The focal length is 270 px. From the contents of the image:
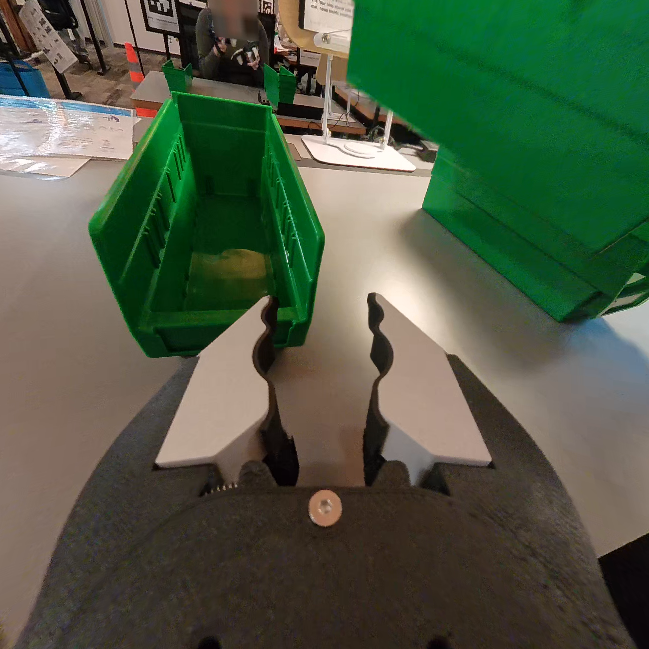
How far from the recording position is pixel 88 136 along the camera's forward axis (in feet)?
1.359

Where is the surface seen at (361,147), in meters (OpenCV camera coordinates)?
(0.082, -0.388, 0.597)

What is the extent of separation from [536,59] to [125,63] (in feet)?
22.936

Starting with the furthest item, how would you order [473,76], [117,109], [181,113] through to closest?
[117,109] → [181,113] → [473,76]

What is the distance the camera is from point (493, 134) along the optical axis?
0.176 meters

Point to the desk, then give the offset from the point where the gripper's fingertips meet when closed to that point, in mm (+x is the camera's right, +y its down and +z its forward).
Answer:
[368, 224], offset (62, -123, 228)

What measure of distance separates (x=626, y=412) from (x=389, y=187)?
0.438m

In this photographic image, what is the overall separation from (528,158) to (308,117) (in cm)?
176.1

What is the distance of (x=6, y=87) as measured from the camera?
2500 millimetres

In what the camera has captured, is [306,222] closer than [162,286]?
Yes

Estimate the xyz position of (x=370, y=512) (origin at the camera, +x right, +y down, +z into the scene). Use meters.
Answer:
(0.008, 0.034, 0.050)

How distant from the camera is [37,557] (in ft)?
0.394

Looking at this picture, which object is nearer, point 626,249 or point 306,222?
point 306,222

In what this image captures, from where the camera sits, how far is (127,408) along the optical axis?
0.168 metres

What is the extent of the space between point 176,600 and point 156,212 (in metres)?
0.209

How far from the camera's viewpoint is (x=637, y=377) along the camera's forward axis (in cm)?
26.1

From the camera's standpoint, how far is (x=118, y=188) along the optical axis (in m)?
0.144

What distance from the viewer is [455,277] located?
32.7 cm
